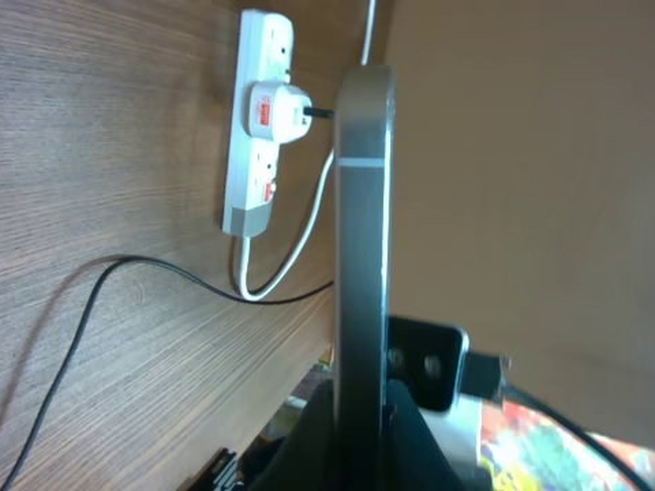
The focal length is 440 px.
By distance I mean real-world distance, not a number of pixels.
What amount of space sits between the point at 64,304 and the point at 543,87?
682 millimetres

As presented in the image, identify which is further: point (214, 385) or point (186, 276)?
point (214, 385)

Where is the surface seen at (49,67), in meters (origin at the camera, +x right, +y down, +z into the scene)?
(-0.147, -0.095, 0.247)

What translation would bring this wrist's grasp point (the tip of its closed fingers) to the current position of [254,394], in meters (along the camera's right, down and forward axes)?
(-0.109, 0.177, 0.538)

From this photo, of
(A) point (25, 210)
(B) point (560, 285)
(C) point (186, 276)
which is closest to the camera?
(A) point (25, 210)

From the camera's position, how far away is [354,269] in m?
0.071

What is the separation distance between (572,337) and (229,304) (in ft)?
1.993

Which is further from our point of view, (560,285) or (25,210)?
(560,285)

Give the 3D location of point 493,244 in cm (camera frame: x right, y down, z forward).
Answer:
(29.4, -0.1, 76.1)

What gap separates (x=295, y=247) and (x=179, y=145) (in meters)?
0.283

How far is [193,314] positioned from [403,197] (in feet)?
1.567

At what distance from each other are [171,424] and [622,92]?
29.28 inches

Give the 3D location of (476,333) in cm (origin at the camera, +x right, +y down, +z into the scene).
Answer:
(28.2, 16.6, 81.3)

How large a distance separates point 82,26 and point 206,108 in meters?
0.121

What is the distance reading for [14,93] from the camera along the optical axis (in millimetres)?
236

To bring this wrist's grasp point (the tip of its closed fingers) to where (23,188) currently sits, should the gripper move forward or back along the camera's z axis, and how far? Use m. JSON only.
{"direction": "forward", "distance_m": 0.159}

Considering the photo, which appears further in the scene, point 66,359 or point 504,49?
point 504,49

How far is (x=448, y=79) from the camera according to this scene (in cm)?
70.8

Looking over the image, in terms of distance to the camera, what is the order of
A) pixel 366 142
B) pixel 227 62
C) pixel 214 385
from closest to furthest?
pixel 366 142 < pixel 227 62 < pixel 214 385

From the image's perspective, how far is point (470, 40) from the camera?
676 mm

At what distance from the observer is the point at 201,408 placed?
504mm

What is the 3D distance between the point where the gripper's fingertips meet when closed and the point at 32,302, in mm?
259

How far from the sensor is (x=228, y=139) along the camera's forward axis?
410 mm

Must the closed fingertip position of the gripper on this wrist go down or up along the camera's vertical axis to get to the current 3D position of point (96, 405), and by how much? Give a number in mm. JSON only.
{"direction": "down", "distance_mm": 89}

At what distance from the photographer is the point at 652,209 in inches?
25.54

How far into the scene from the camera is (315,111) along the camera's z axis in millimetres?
405

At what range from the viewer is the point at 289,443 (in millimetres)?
67
